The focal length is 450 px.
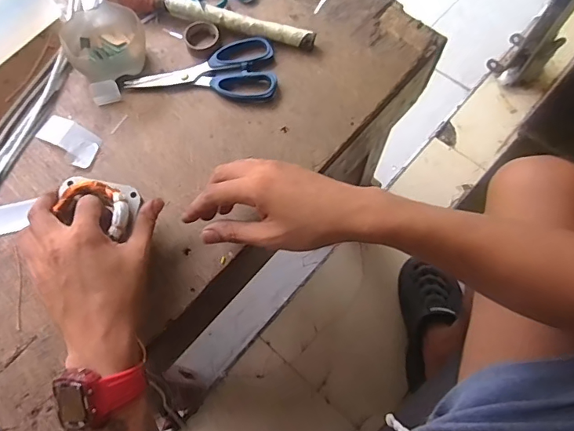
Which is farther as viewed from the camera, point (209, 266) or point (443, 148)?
point (443, 148)

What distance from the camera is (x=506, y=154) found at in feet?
2.380

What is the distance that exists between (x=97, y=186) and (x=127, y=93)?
16.8 cm

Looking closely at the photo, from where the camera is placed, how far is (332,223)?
363 mm

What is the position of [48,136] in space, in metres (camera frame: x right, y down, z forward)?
(-0.276, -0.091, 0.496)

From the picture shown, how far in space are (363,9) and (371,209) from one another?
0.333 metres

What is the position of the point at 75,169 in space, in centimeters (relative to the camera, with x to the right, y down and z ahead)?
(-23.7, -5.2, 48.6)

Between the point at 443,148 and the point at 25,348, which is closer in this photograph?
the point at 25,348

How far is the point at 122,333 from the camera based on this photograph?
35.4 centimetres

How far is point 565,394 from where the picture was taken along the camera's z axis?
0.477 metres

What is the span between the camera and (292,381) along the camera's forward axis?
2.901 feet

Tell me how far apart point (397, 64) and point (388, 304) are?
1.691 ft

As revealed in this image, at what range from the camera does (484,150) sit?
3.497ft

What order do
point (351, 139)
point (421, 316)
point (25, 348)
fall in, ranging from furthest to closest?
point (421, 316)
point (351, 139)
point (25, 348)

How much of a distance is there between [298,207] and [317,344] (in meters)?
0.603

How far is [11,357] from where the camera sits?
0.419m

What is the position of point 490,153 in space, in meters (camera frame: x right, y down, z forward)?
(0.459, -0.142, 1.058)

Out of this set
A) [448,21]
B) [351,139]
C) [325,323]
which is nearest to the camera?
[351,139]

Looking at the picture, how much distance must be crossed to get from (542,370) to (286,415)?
505 millimetres

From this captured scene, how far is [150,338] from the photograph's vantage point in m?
0.418

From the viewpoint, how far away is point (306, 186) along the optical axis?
370 millimetres

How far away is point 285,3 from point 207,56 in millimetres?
130

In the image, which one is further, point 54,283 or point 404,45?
point 404,45
